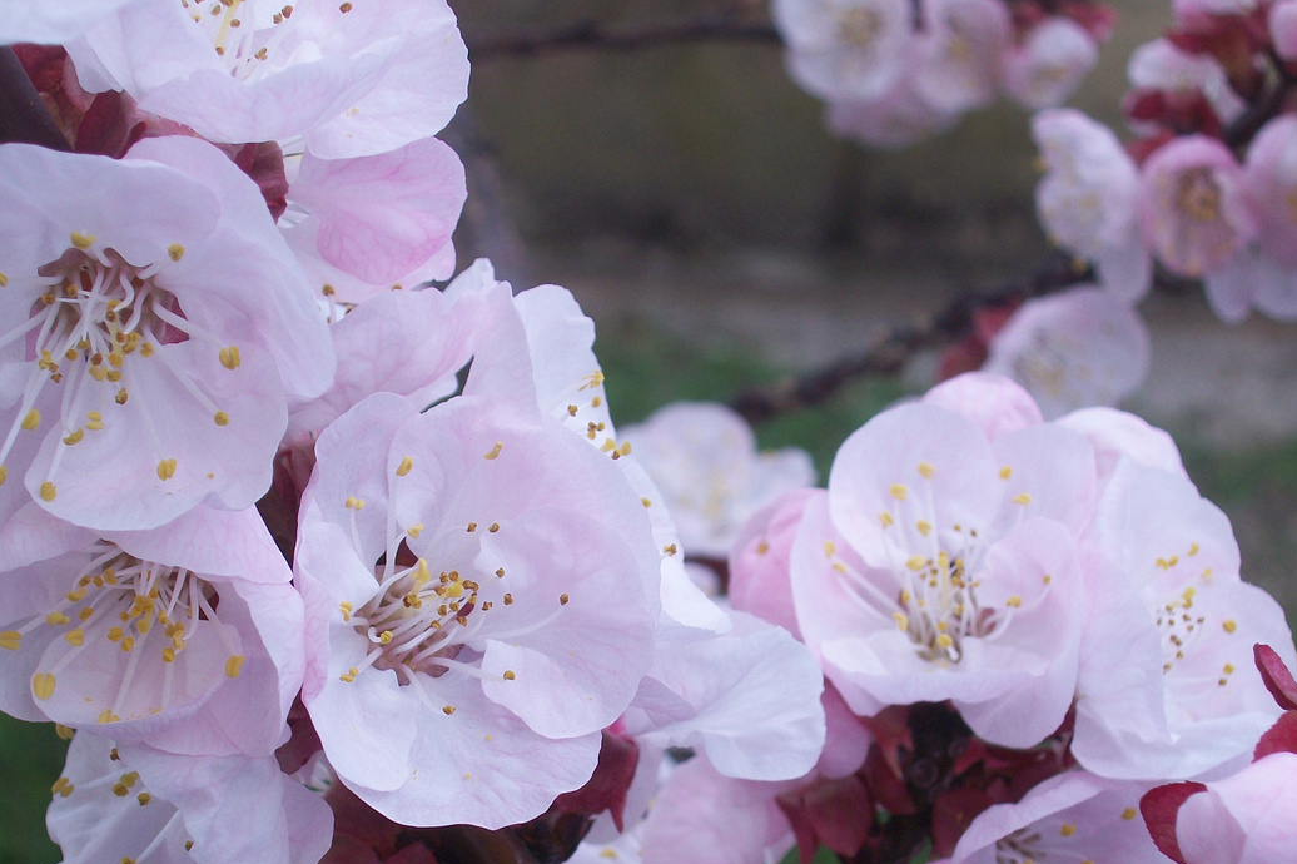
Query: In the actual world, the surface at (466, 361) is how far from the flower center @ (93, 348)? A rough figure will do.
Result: Around 2 centimeters
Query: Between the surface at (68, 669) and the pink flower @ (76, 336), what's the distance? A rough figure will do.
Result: Around 2 centimeters
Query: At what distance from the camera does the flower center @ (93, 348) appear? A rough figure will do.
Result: Around 11 centimeters
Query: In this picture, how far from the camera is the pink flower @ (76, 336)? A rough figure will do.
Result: Around 11 centimeters
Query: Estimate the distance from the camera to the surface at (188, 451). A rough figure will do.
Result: Around 11 centimeters
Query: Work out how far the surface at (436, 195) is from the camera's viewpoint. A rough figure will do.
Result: Around 12 centimeters
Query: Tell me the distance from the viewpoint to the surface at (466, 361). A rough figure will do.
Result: Around 12 centimeters
